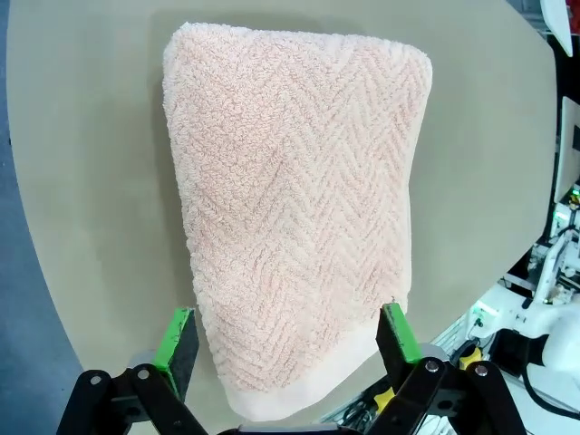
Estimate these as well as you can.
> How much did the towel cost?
Can't tell from the photo.
> how far is pixel (465,326) from pixel (459,360) in real life
I need it in mm. Answer in a sentence.
The real-world distance between pixel (459,360) and pixel (465,326) is approximately 154 mm.
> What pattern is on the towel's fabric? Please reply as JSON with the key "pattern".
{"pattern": "zigzag chevron ridges"}
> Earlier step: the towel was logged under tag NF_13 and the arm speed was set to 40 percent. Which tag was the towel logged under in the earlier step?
NF_13
> Give me the direct distance from pixel (374,16) to pixel (557,145). I need it in mm. Tell me briefly.
The distance separating pixel (374,16) and pixel (557,145) is roughly 1697 mm.
> How far is the table near (90,181) from pixel (85,62)? I need it in mm. Answer in a sentence.
distance from the table near (90,181) to pixel (85,62) is roughly 72 mm
> which one closer to camera, pixel (91,14) or pixel (374,16)? Answer in a sentence.
From the camera's viewpoint, the closer of pixel (91,14) and pixel (374,16) is pixel (91,14).
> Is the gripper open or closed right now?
The gripper is open.
